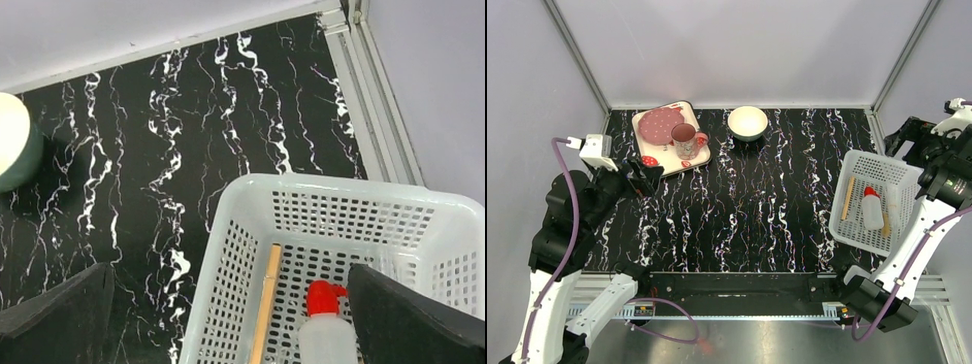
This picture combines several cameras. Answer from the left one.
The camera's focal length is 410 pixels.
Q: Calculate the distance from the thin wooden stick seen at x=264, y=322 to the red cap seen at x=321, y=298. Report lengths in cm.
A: ~7.4cm
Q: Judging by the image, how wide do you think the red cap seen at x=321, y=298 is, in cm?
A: Looks like 3.2cm.
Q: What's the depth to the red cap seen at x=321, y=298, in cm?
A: Depth: 42.7cm.
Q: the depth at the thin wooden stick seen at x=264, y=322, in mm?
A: The thin wooden stick seen at x=264, y=322 sits about 456mm away.
